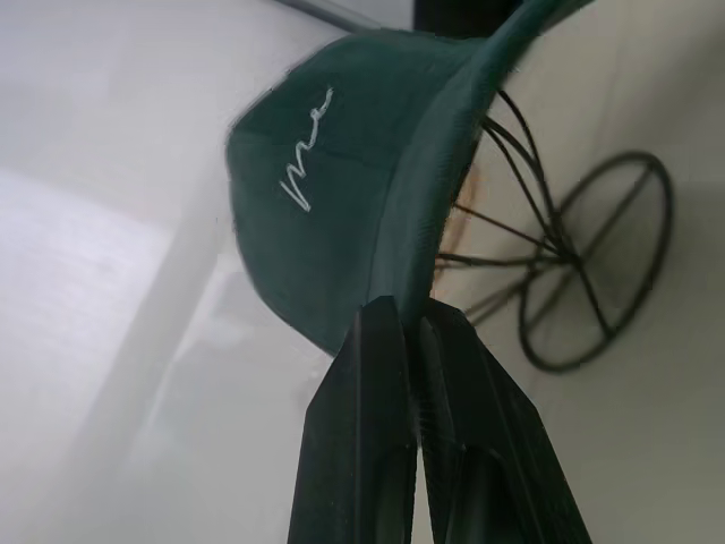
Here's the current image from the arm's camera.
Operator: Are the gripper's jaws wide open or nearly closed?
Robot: Nearly closed
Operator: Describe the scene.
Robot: A dark gripper is at the brim of a dark green cap with white cursive lettering on it. Beside the cap is a black wire stand with a round base. The surfaces around them are pale and plain.
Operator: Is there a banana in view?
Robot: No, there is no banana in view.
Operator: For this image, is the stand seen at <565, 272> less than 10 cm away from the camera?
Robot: No
